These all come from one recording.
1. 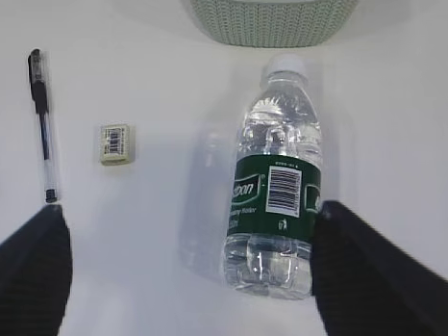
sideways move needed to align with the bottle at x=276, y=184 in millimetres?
Right by 60 millimetres
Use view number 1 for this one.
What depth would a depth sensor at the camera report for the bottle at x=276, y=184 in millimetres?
304 millimetres
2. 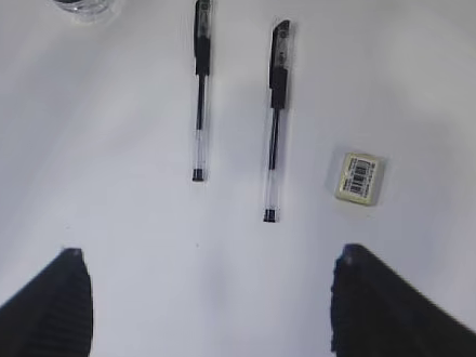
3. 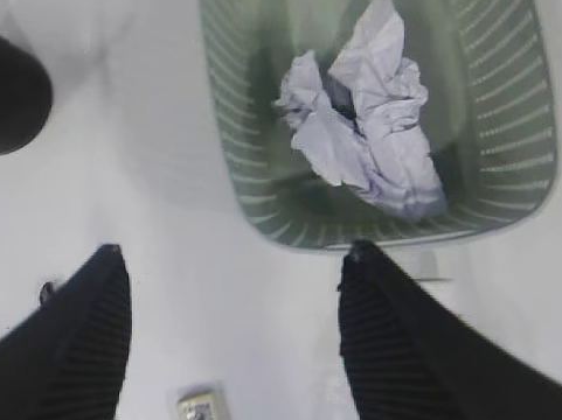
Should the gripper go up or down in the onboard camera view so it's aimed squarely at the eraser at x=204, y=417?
Down
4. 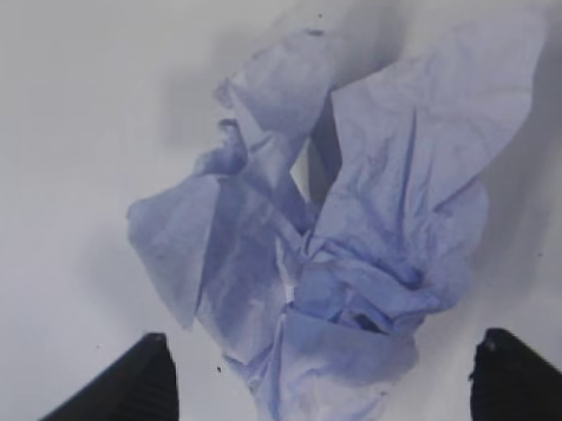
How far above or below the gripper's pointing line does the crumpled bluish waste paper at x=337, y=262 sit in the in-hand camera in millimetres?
Up by 10 millimetres
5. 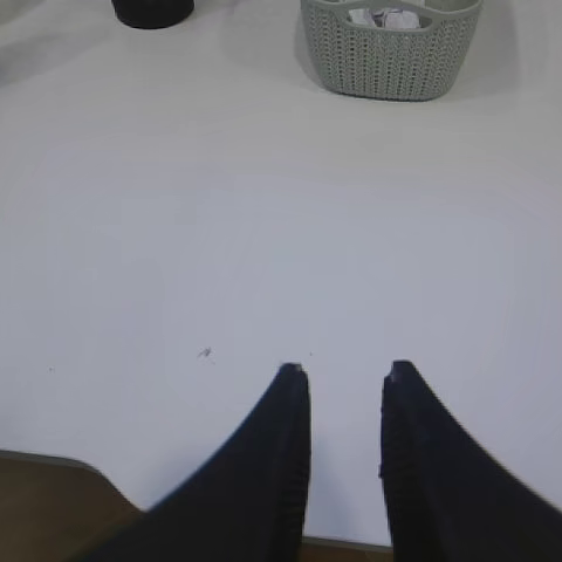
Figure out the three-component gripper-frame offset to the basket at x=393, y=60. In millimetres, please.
Right by 49 millimetres, then up by 26 millimetres, then forward by 393 millimetres
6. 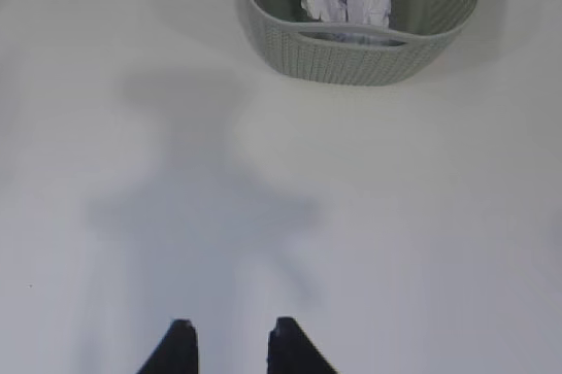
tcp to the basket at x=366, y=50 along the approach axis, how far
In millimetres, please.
238 millimetres
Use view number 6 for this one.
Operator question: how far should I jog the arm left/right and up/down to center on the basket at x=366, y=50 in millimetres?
Right by 92 millimetres, then up by 42 millimetres
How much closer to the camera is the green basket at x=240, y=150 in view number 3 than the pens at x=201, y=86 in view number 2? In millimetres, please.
99 millimetres
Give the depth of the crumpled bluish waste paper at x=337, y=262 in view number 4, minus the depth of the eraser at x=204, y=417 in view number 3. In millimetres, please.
-200 millimetres
